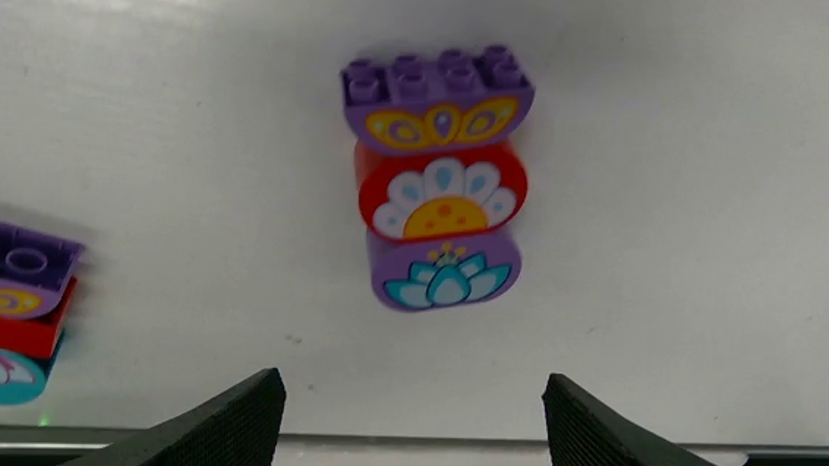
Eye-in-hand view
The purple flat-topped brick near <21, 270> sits 0.168 meters from the gripper's fingertips.
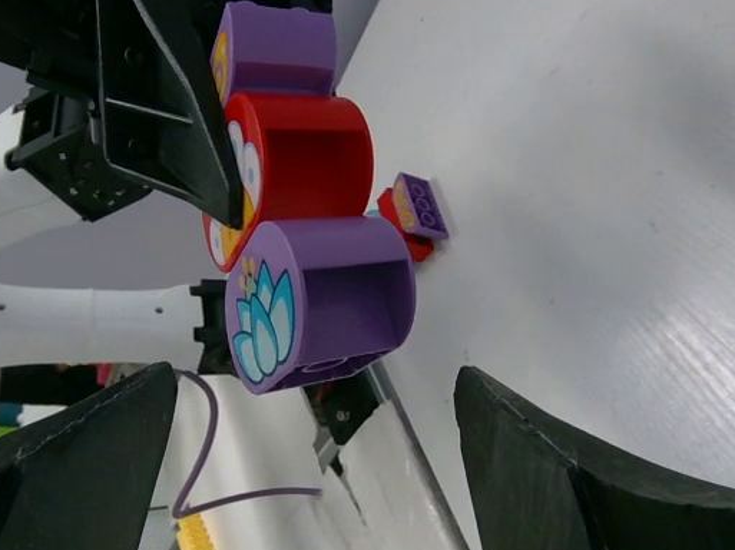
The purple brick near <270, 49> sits 0.089 meters from the gripper's fingertips.
